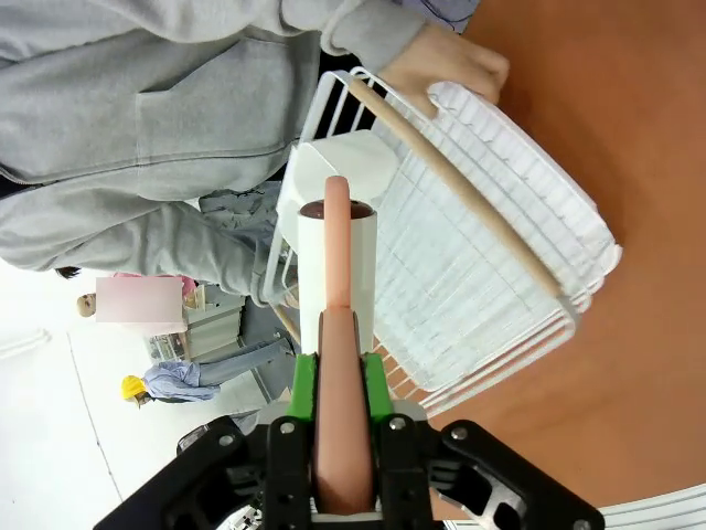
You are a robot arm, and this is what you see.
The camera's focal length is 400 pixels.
Estimate how far the spot at (158, 370) lies from the spot at (73, 431) in the physical scene. Report lengths in m.
Answer: 1.33 metres
Distance of the spot at (15, 310) relative to the spot at (608, 22)? Report lengths in m.
Answer: 4.80 metres
What's the range from the camera to the spot at (117, 464)? Report lengths in m.
Answer: 3.19 metres
Determine whether the spot at (289, 374) or the spot at (608, 22) is closer to the camera.
Answer: The spot at (608, 22)
